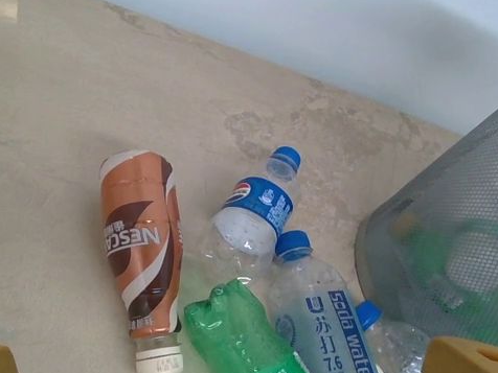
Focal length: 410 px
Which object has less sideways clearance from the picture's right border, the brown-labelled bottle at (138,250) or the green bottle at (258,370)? The green bottle.
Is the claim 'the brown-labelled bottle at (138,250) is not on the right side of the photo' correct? Yes.
